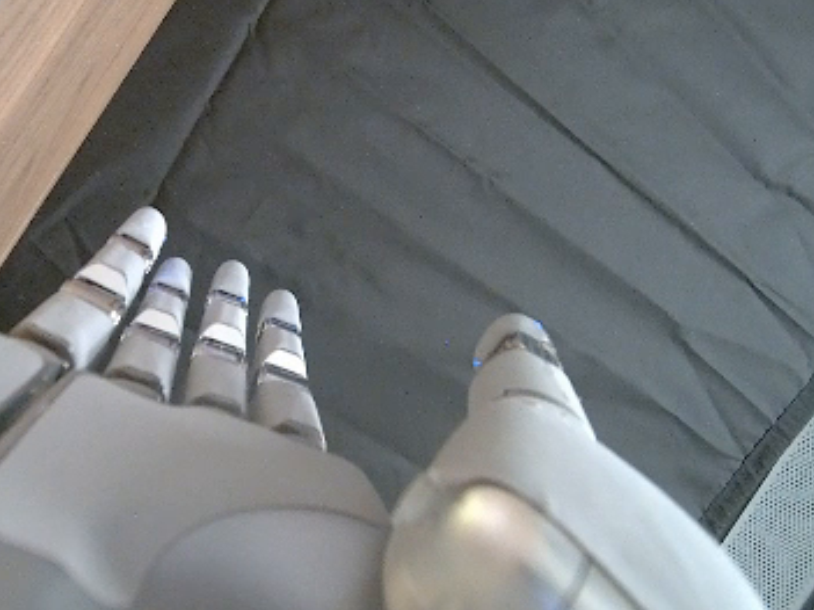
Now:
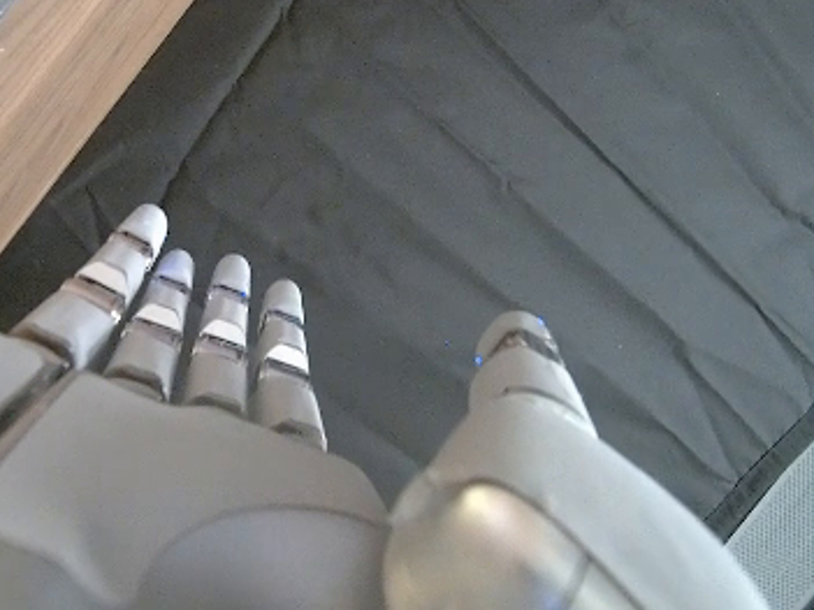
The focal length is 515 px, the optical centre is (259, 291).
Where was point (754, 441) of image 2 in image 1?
[758, 416]
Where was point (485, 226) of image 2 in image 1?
[470, 224]
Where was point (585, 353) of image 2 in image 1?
[580, 342]
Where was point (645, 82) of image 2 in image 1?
[619, 67]
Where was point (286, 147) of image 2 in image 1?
[263, 162]
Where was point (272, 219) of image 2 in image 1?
[256, 234]
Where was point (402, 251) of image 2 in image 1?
[388, 256]
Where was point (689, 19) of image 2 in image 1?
[658, 1]
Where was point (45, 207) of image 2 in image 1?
[25, 243]
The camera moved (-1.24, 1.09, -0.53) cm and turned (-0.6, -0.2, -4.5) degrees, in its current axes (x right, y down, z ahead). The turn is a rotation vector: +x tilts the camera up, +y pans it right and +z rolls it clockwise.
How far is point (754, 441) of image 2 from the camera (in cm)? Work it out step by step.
In image 1: (758, 416)
Lens distortion: small, but non-square pixels can throw off triangulation
Depth ~ 63.4 cm
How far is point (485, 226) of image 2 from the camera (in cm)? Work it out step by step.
In image 1: (470, 224)
Lens distortion: small
Without the rotation = (470, 224) rotated by (0.6, 0.2, 4.5) degrees = (477, 235)
Shift in y = 235 - 226 = 9 px, too small to triangulate
Depth ~ 56.9 cm
